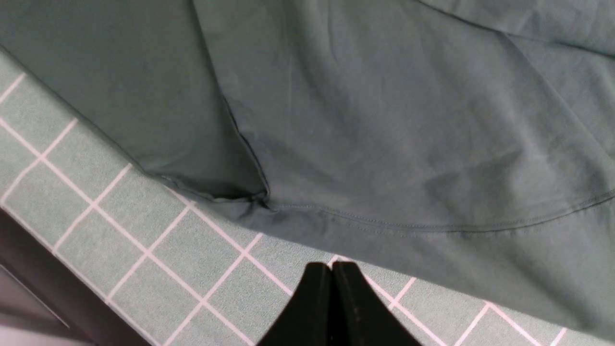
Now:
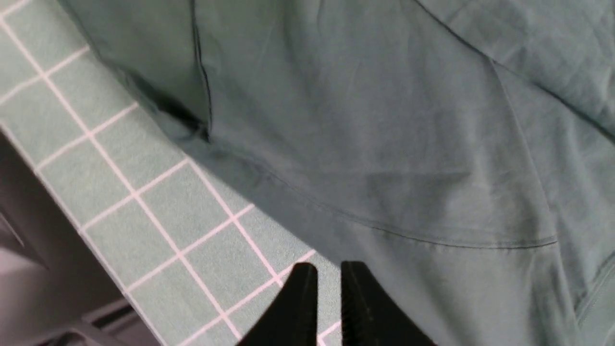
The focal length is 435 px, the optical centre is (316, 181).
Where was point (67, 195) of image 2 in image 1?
[87, 268]
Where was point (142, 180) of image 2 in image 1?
[151, 236]
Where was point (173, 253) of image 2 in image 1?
[195, 298]
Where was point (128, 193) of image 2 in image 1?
[141, 252]
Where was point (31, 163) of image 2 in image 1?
[48, 246]
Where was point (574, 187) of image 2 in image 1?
out of view
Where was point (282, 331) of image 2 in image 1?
on the gripper
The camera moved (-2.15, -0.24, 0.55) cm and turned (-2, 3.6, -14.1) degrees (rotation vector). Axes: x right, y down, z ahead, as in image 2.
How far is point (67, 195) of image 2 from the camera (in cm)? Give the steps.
Match in image 1: (87, 268)
Lens distortion: small
Without the rotation = (87, 268) rotated by (2, -3.6, 14.1) degrees = (39, 192)
Disparity in x = 39 − 67 = -28 px
Pixels from centre = 39 − 316 = -277 px
Depth = (focal length × move right − pixels from centre × move ahead) / disparity = (435 × (-2.15) − (-277) × 0.55) / (-28) = (-935.25 − (-152.35)) / (-28) = -782.9 / (-28) = 28.0 cm
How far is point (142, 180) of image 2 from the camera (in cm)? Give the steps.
Match in image 1: (151, 236)
Lens distortion: small
Without the rotation = (151, 236) rotated by (2, -3.6, 14.1) degrees = (113, 176)
Disparity in x = 113 − 142 = -29 px
Pixels from centre = 113 − 316 = -203 px
Depth = (focal length × move right − pixels from centre × move ahead) / disparity = (435 × (-2.15) − (-203) × 0.55) / (-29) = (-935.25 − (-111.65)) / (-29) = -823.6 / (-29) = 28.4 cm
